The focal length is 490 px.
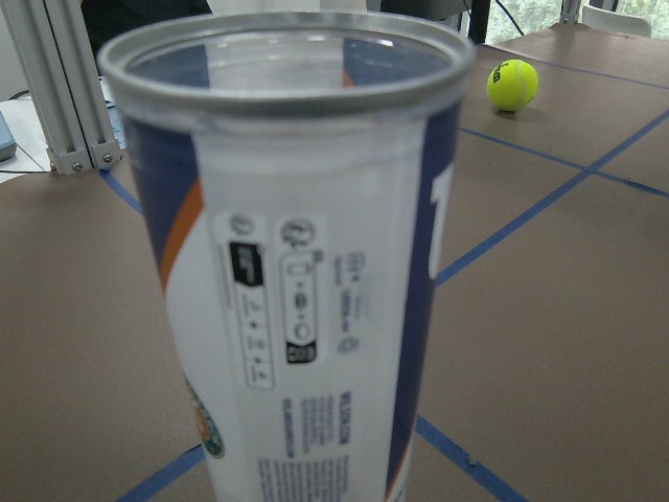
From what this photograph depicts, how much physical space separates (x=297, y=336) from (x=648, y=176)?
0.565 m

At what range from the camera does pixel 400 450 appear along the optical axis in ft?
0.473

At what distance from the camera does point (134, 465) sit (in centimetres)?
25.2

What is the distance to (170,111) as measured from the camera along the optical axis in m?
0.077

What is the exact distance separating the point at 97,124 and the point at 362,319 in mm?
508

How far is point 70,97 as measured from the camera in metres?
0.485

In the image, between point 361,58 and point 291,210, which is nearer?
point 291,210

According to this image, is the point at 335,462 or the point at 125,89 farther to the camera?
the point at 335,462

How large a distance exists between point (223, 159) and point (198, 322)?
44 mm

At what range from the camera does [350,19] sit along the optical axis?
128mm

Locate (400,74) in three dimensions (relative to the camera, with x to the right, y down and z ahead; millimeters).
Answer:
(17, -47, 127)

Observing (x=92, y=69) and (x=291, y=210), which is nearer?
(x=291, y=210)

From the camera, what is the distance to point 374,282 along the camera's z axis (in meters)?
0.097

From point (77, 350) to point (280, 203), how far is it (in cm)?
29.4

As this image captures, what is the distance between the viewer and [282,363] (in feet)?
0.341

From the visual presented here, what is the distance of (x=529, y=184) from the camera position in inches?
20.17

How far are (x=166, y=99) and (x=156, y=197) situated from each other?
0.073ft

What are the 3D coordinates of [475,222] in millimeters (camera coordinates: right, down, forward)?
(130, -28, 449)

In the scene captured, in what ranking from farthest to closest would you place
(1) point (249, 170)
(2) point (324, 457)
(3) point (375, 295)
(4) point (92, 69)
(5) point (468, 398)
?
(4) point (92, 69) > (5) point (468, 398) > (2) point (324, 457) > (3) point (375, 295) > (1) point (249, 170)

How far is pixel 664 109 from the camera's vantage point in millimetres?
706

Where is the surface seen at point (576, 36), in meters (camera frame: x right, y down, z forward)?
(0.547, -0.490, 1.093)

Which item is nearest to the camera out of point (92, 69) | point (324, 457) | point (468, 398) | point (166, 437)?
point (324, 457)

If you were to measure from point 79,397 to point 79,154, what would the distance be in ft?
1.044
